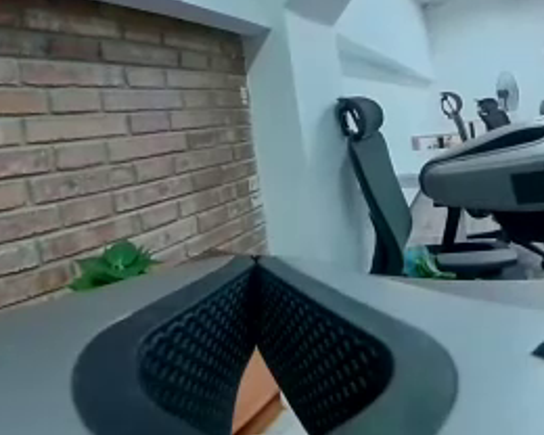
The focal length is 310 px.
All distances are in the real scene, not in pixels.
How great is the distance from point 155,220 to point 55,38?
49.5 cm

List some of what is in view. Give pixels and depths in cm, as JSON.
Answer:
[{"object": "box", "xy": [250, 392], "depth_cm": 40.1}]

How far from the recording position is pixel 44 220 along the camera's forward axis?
0.574 meters

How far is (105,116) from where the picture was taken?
64.5 centimetres

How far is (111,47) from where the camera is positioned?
2.031 ft

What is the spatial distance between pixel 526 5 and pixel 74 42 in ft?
21.535

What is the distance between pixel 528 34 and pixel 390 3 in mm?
3669

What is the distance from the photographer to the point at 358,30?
157.7 cm

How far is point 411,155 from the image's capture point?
3543 mm

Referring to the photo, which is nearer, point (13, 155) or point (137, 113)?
point (13, 155)

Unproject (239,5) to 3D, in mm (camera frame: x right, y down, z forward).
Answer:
(-96, -611, 773)

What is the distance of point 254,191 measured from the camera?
112.6 centimetres

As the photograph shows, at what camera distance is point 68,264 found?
626 mm

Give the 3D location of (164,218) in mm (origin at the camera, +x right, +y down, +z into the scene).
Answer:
(-277, 11, 820)

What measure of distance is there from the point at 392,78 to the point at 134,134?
10.129ft

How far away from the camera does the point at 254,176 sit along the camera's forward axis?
1.120 m

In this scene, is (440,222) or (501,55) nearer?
(440,222)

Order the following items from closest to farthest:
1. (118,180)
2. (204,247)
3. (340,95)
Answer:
(118,180)
(204,247)
(340,95)
